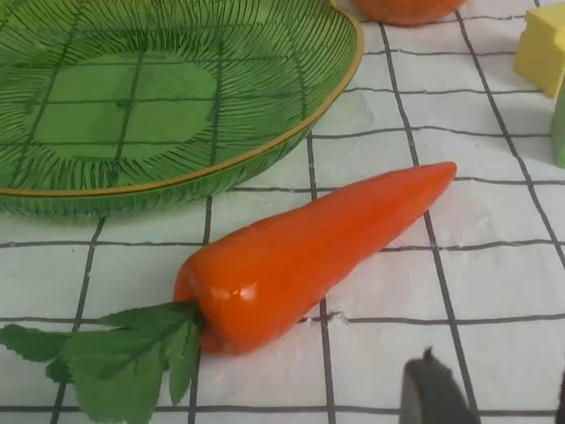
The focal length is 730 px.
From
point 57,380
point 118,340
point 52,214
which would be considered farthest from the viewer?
point 52,214

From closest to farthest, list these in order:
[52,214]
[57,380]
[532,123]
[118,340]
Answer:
[118,340] → [57,380] → [52,214] → [532,123]

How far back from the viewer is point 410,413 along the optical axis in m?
0.099

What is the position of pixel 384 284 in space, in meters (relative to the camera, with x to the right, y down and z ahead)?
(0.040, 0.029, 0.295)

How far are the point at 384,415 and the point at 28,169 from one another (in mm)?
209

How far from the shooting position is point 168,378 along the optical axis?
0.258 meters

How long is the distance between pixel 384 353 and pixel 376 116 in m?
0.152

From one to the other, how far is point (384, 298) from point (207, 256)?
76mm

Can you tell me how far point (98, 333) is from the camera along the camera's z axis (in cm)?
22.9

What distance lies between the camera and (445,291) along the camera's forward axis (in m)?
0.293

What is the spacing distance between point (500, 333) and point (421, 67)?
0.620 feet

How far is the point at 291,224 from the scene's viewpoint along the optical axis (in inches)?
10.92

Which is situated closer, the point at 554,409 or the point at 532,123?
the point at 554,409

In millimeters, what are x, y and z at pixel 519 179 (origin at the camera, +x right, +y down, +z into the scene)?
(106, -15, 345)

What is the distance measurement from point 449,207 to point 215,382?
0.135 meters

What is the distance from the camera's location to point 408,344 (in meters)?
0.273

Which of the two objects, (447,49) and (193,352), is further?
(447,49)

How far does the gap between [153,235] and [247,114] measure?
0.336 ft

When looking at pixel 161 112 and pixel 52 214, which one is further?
pixel 161 112

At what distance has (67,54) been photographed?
0.438m

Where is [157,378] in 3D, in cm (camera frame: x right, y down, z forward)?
(-3.9, 5.3, 22.9)

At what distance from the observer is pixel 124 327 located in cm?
23.6

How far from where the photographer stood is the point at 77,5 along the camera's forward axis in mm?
453
